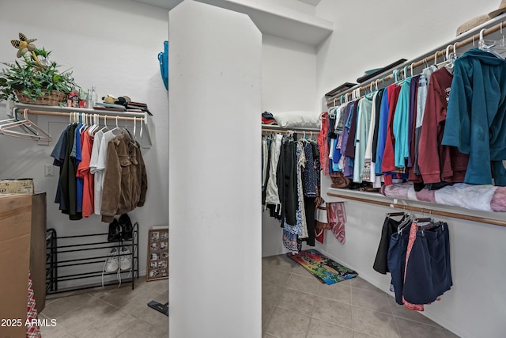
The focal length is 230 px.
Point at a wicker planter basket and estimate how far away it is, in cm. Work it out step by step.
Location: (43, 99)
Edge pixels: (17, 98), (65, 98)
Size in pixels = 65 - 17 = 48 px
True size ~ 35.4 cm
Distance from the camera = focal length * true size / size in pixels = 230 * 35.4 / 48 = 169.6 cm
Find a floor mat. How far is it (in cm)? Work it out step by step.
Location: (322, 267)
Edge pixels: (288, 252), (356, 276)
Size in pixels = sqrt((356 - 288)**2 + (276 - 252)**2) = 72 px
True size ~ 72.0 cm
Distance from the camera = focal length * true size / size in pixels = 230 * 72.0 / 72 = 230.0 cm
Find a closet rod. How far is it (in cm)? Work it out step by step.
Location: (69, 114)
Edge pixels: (20, 109), (143, 119)
Size in pixels = sqrt((143 - 20)**2 + (119 - 109)**2) = 123 px
True size ~ 94.6 cm
Distance from the camera = focal length * true size / size in pixels = 230 * 94.6 / 123 = 176.9 cm
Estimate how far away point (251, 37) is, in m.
1.305
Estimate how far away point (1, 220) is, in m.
1.075
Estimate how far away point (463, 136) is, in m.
1.148
